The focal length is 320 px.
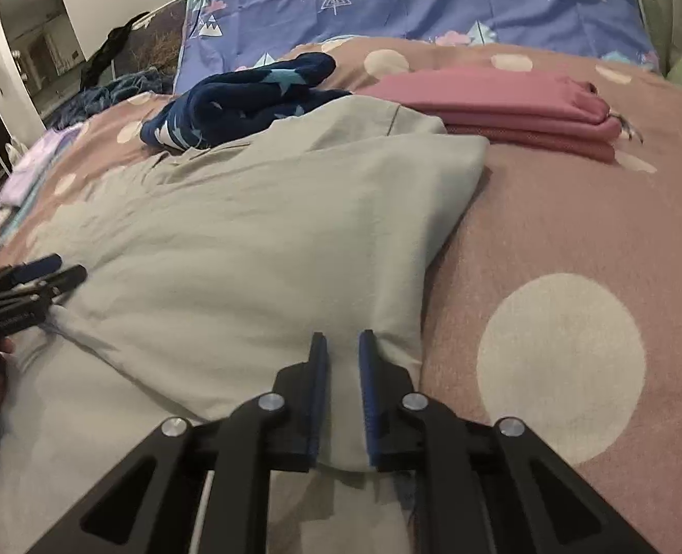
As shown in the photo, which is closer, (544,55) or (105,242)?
(105,242)

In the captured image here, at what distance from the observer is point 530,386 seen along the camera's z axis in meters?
0.081

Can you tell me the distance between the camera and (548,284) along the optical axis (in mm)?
98

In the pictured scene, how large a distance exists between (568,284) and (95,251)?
0.989 feet

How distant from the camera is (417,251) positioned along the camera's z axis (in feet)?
0.384

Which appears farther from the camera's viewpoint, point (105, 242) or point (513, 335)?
point (105, 242)

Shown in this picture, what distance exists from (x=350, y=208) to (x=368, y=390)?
87 mm

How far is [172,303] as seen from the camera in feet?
0.454

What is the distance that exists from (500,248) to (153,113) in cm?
79.5

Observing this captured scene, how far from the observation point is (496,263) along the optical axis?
11.0cm

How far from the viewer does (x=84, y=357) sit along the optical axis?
0.452ft

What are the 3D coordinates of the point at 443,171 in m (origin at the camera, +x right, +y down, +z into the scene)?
(0.048, -0.050, 0.138)

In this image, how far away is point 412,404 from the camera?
76 millimetres

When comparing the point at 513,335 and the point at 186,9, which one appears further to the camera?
the point at 186,9

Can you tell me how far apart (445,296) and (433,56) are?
18.40 inches

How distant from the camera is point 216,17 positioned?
730 millimetres

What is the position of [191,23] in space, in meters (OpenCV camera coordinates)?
(-0.528, -0.870, 0.742)

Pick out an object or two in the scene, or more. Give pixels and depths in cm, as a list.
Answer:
- folded pink garment (502, 106): 16.0 cm
